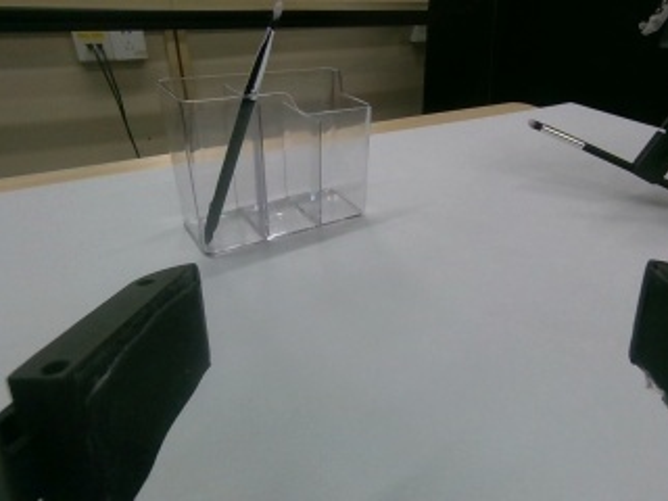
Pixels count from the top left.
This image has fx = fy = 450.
Find the distance between the thin dark brush near column 239, row 142 and the camera.
27.6 centimeters.
Find the distance between the spot at pixel column 228, row 134 and the camera.
27.0 centimeters.
Find the distance between the spot at pixel column 422, row 437 and the camera.
18.9 centimeters.
Find the distance between the spot at pixel column 61, row 193 and the camera.
38.7 centimeters.
Find the distance between the spot at pixel column 316, row 197 and the camera.
32.5 centimeters.
Find the distance between the spot at pixel column 324, row 226 and the camera.
34.4 centimeters.
I need to know which of the spot at pixel column 537, row 278 and the spot at pixel column 303, row 232 is farther from the camera.
The spot at pixel column 303, row 232.
